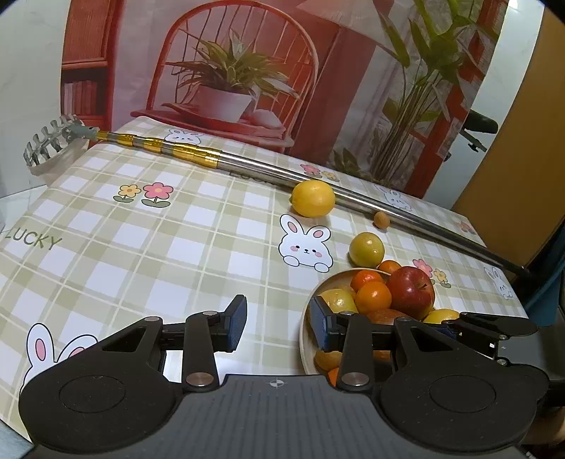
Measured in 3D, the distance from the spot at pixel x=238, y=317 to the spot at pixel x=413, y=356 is 3.0 inches.
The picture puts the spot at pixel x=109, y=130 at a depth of 23.8 inches.
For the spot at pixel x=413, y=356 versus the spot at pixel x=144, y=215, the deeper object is the spot at pixel x=144, y=215.
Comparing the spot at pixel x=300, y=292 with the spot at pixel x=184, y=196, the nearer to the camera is the spot at pixel x=300, y=292.
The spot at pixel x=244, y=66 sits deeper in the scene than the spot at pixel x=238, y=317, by 16.9 inches.
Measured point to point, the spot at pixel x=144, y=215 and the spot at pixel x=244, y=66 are 19.0 inches apart.
